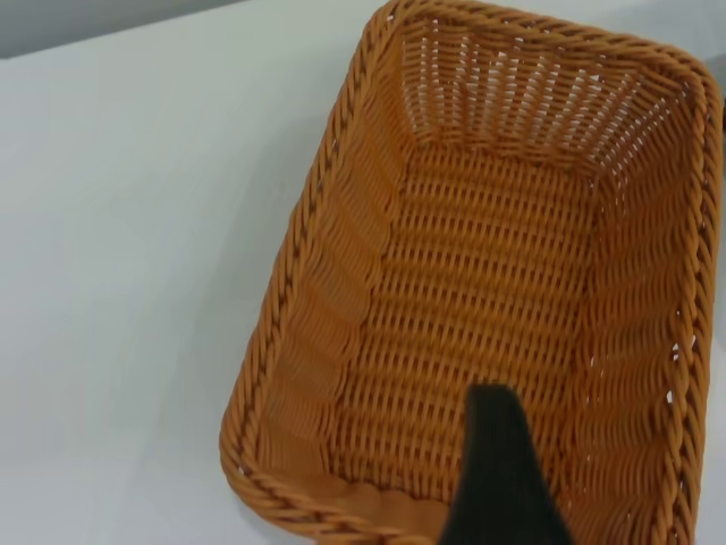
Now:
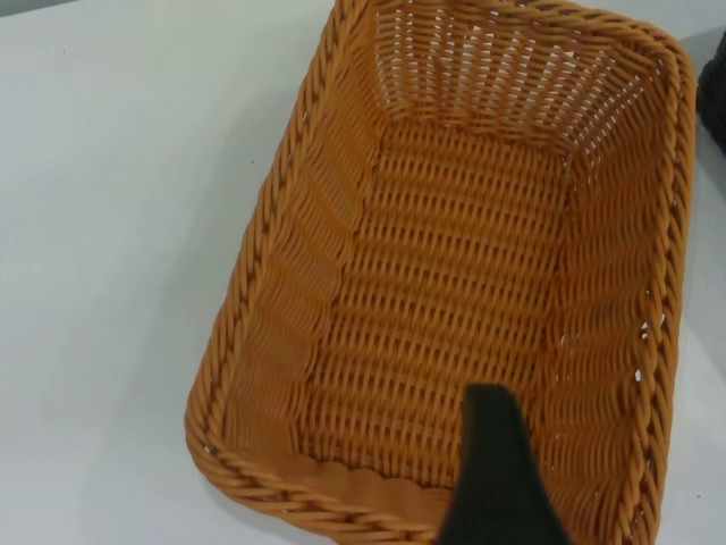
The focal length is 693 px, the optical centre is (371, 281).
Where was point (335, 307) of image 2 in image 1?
[364, 329]
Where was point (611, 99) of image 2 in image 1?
[638, 121]
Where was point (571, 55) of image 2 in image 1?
[596, 78]
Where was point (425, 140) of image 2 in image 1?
[452, 163]
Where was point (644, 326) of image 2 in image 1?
[675, 347]
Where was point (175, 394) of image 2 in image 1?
[208, 416]
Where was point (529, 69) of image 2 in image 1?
[554, 93]
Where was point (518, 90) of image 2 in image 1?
[544, 113]
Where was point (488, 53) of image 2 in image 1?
[513, 78]
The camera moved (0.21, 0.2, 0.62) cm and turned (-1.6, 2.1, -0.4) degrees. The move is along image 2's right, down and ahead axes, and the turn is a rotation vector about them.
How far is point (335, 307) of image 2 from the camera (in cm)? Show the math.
In image 1: (364, 329)
Lens distortion: small
Corrected for the turn = (364, 329) rotated by (1.6, -2.1, 0.4) degrees = (338, 309)
Disparity in x = 338 - 335 = 3 px, too small to triangulate
Depth ~ 45.1 cm
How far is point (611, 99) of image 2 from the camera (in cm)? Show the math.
In image 1: (638, 121)
Lens distortion: small
Corrected for the turn = (638, 121) rotated by (1.6, -2.1, 0.4) degrees = (612, 105)
Disparity in y = 105 - 99 = 6 px, too small to triangulate
Depth ~ 45.1 cm
